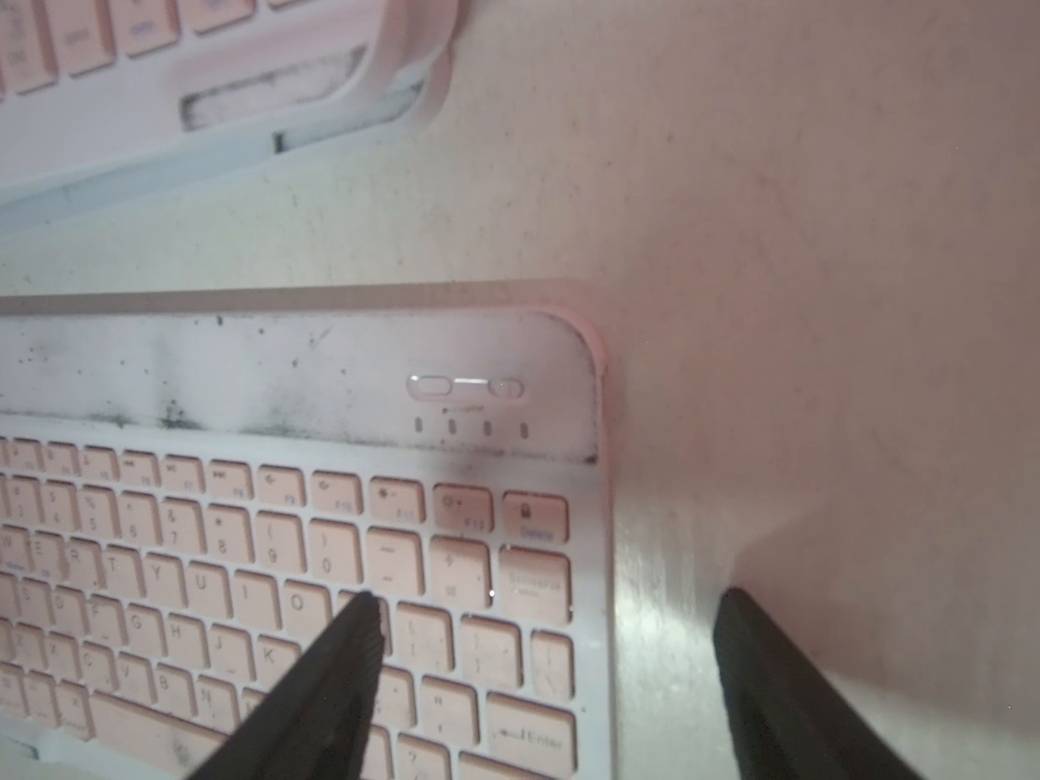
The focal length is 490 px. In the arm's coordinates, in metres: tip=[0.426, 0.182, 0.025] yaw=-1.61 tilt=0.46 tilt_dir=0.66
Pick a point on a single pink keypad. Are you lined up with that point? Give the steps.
Single pink keypad: pixel (248, 548)
Spot straight below the gripper: (568, 580)
Error right in the image ≈ -0.090 m
Error up in the image ≈ -0.008 m, after correcting for the viewing angle (in raw pixels, the point is above the landing spot)
Image right, in the arm's axes = (cos(yaw), sin(yaw)) = (cos(-1.61), sin(-1.61)) = (-0.039, -0.999)
Image up, in the arm's axes = (-sin(yaw), cos(yaw)) = (0.999, -0.039)
Move = error right × image right + error up × image up = -0.090 × (-0.039, -0.999) + (-0.008) × (0.999, -0.039) = (-0.004, 0.090) m
Goal = tip + move = (0.426, 0.182) + (-0.004, 0.090) = (0.422, 0.272) m
Distance to move = √((-0.004)² + 0.090²) = 0.090 m
Lined up (within 0.02 m)? 0.090 ≥ 0.02, so no
